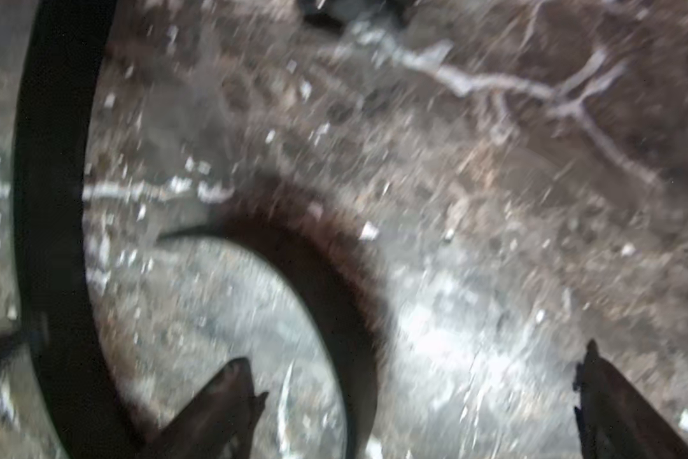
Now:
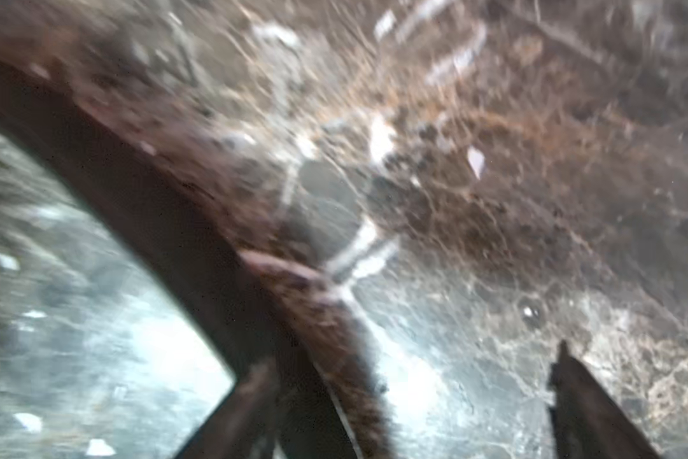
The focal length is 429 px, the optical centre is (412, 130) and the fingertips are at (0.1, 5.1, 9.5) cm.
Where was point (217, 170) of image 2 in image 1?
[473, 11]
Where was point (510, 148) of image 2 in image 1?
out of view
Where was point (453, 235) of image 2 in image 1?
[673, 57]
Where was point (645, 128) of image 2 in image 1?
out of view
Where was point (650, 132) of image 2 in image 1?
out of view
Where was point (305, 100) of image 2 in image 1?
out of view
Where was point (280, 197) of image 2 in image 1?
[524, 31]
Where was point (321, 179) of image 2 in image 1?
[559, 16]
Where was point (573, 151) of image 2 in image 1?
out of view
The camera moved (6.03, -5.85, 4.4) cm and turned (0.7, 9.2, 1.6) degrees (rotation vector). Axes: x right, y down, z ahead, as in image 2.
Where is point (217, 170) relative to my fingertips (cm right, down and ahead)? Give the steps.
Match in image 1: (473, 11)
Lens distortion: small
Without the rotation = (473, 11) rotated by (-0.7, -9.2, -1.6) degrees = (400, 17)
Parallax in x = 400 - 217 = 183 px
Pixels from centre = 400 - 412 = -12 px
Depth = (focal length × move right - pixels from centre × move ahead) / parallax = (429 × 6.03 - (-12) × 4.4) / 183 = (2586.87 - (-52.8)) / 183 = 2639.67 / 183 = 14.4 cm
Right of the camera = (x - centre x) × depth / focal length = (217 - 412) × 14.4 / 429 = -6.5 cm
Down from the camera = (y - centre y) × depth / focal length = (170 - 130) × 14.4 / 429 = 1.3 cm
From the fingertips = (right, down, depth) - fingertips = (-6.5, 1.3, 14.4) - (0.1, 5.1, 9.5) = (-6.6, -3.8, 4.9) cm
Between the fingers? no
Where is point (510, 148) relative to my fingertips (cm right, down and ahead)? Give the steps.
Match in image 1: out of view, so can't triangulate
Depth ≈ 13.5 cm
Right of the camera = (x - centre x) × depth / focal length = (510 - 412) × 13.5 / 429 = 3.1 cm
Down from the camera = (y - centre y) × depth / focal length = (148 - 130) × 13.5 / 429 = 0.6 cm
From the fingertips = (right, down, depth) - fingertips = (3.1, 0.6, 13.5) - (0.1, 5.1, 9.5) = (3.0, -4.5, 4.0) cm
Between the fingers? no
